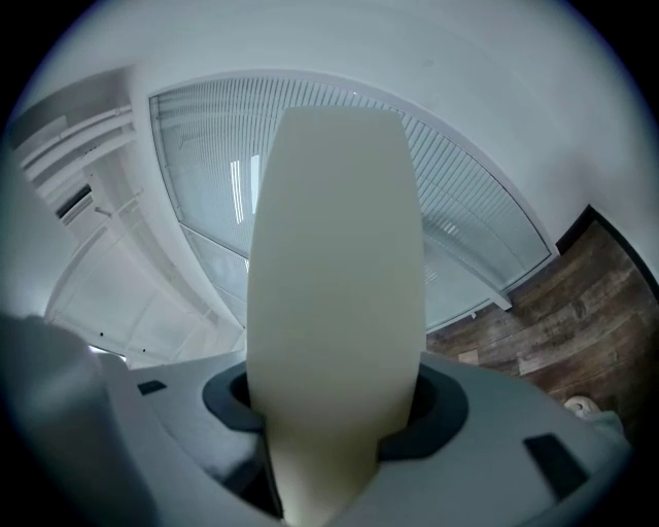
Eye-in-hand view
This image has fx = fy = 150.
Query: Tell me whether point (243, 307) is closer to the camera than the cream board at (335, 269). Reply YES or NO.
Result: NO
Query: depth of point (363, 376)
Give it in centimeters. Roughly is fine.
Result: 6 cm.
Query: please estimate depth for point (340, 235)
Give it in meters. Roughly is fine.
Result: 0.07 m.
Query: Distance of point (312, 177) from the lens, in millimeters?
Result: 71 mm, roughly.
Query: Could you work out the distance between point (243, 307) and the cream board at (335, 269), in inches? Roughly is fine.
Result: roughly 100 in
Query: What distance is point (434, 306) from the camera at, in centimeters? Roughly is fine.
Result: 78 cm, roughly.
